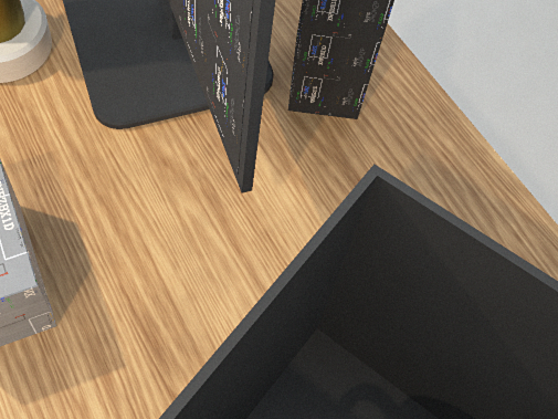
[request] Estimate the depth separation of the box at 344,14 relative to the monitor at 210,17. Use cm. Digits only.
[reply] 9.2
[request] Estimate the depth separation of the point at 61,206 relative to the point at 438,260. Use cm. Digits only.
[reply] 20.1
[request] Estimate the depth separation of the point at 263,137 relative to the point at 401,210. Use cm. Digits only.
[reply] 26.6
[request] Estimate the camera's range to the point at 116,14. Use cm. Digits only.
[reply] 69.2
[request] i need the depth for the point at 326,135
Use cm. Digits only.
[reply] 65.5
